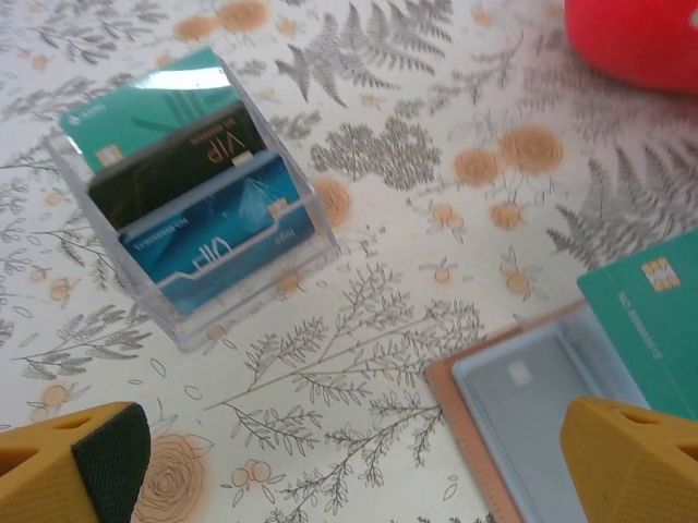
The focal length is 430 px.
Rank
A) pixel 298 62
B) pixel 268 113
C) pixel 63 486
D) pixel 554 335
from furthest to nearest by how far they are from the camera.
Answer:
pixel 298 62 > pixel 268 113 > pixel 554 335 > pixel 63 486

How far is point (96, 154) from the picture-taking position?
0.220 m

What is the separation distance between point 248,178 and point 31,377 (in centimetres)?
16.3

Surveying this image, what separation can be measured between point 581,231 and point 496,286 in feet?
0.217

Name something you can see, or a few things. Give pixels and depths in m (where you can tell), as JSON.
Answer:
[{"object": "holder", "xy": [534, 398], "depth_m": 0.211}, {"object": "clear plastic box", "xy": [196, 240]}]

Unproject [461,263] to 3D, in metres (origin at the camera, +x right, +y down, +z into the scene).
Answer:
(0.069, 0.001, 0.252)

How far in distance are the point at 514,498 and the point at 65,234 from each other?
29.3 centimetres

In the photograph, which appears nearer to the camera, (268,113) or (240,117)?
(240,117)

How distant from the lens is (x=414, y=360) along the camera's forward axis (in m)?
0.230

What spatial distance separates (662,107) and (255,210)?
0.288 m

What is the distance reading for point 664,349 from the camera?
0.513 ft

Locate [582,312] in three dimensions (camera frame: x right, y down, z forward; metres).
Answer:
(0.131, 0.028, 0.234)

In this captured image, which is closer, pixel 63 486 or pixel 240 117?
pixel 63 486

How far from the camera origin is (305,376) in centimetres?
22.9

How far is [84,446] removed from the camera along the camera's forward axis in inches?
2.93

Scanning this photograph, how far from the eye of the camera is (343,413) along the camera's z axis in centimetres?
22.0

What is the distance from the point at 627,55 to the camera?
25.7cm

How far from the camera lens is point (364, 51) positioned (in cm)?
32.7
